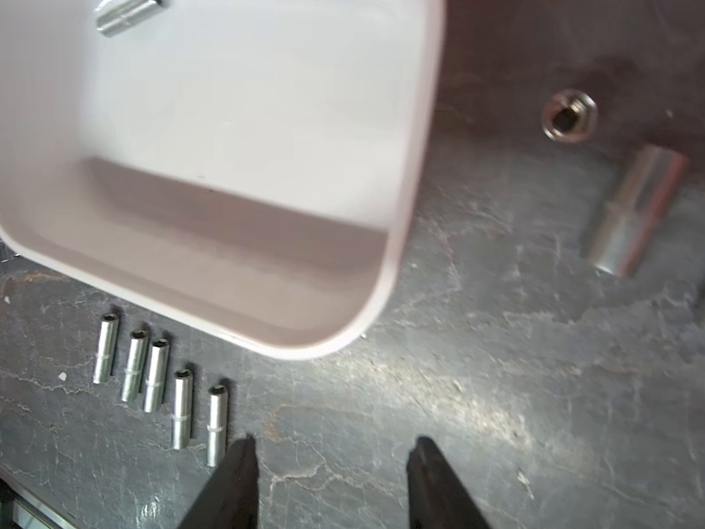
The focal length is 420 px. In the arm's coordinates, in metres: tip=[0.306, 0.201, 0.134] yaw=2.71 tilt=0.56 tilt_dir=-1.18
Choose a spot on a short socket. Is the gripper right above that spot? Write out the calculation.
Short socket: at (182, 380)
Going straight down, the gripper lands at: (433, 317)
Gap right in the picture ≈ -0.153 m
Gap up in the picture ≈ -0.056 m
Picture right, in the arm's axes = (cos(yaw), sin(yaw)) = (cos(2.71), sin(2.71)) = (-0.908, 0.418)
Picture up, in the arm's axes = (-sin(yaw), cos(yaw)) = (-0.418, -0.908)
Move = gap right × picture right + gap up × picture up = -0.153 × (-0.908, 0.418) + (-0.056) × (-0.418, -0.908) = (0.162, -0.013) m
New position = tip + move = (0.306, 0.201) + (0.162, -0.013) = (0.468, 0.188) m
Length of the move = √(0.162² + (-0.013)²) = 0.163 m
Lined up (within 0.02 m)? 0.163 ≥ 0.02, so no
